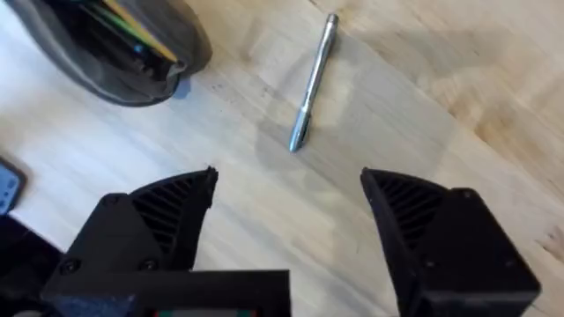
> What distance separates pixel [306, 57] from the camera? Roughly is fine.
33 cm
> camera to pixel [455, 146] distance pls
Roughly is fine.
34 cm
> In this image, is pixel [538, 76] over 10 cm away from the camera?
yes
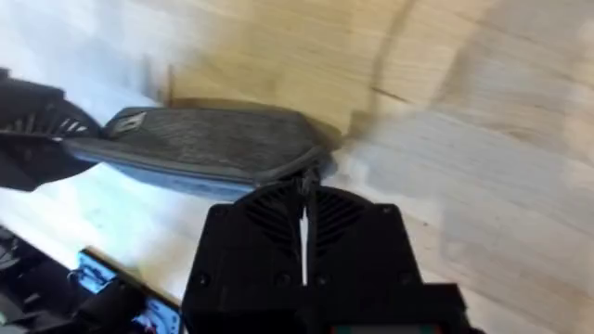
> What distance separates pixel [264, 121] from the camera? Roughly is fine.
30 cm
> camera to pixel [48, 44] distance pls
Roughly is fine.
41 cm
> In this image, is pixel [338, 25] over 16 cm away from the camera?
yes
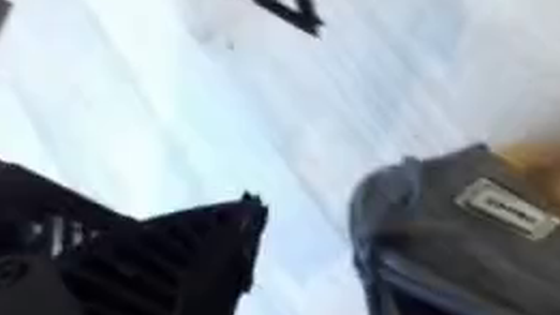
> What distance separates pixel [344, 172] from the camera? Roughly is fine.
40 cm
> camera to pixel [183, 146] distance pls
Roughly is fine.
47 cm
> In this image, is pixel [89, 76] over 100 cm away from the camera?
no
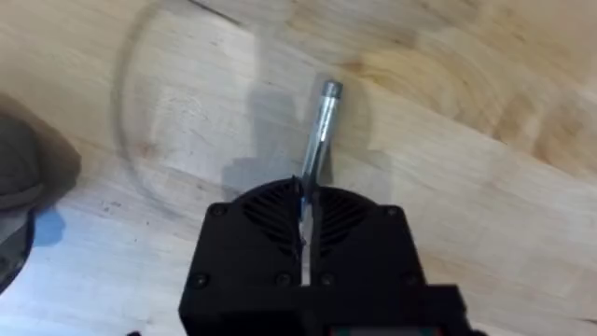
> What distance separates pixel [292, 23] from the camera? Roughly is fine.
18 cm
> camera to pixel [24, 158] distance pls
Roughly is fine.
17 cm
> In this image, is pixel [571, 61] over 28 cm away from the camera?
no
